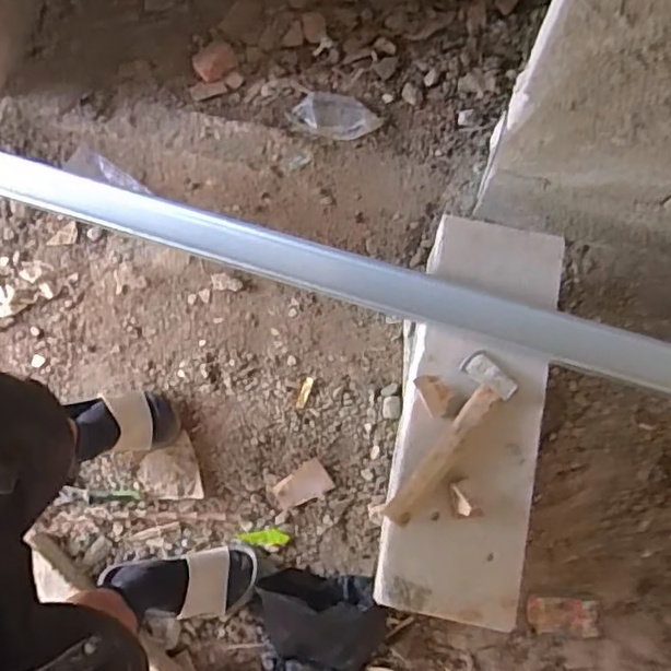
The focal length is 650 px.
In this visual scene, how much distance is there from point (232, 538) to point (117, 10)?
114.2 cm

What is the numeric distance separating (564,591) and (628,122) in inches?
29.82

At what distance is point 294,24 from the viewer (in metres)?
1.381

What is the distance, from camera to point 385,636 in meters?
1.072

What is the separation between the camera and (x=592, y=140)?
905 millimetres

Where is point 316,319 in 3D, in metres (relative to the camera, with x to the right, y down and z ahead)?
(-0.036, -0.030, 1.226)

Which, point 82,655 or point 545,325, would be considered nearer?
point 82,655

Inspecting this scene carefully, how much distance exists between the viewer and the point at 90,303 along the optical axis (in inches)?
49.69

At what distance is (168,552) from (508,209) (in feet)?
2.812

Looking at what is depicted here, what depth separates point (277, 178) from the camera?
1.289m

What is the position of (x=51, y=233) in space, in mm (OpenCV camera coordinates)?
(-572, -206, 1305)

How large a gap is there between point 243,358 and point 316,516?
1.044ft

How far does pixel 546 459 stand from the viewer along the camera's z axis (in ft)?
3.797

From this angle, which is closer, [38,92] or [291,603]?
[291,603]

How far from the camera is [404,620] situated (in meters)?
1.102

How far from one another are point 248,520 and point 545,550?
1.715 ft

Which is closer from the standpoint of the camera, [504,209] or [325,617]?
[325,617]

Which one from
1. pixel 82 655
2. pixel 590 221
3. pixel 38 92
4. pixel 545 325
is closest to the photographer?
pixel 82 655

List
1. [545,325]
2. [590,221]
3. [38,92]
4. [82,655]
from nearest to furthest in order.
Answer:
[82,655]
[545,325]
[590,221]
[38,92]

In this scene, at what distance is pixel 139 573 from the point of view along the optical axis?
1060 millimetres

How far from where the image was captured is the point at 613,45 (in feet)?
2.411

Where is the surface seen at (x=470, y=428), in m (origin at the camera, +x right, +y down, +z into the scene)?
(0.194, 0.134, 0.930)

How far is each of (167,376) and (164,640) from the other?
1.502 feet
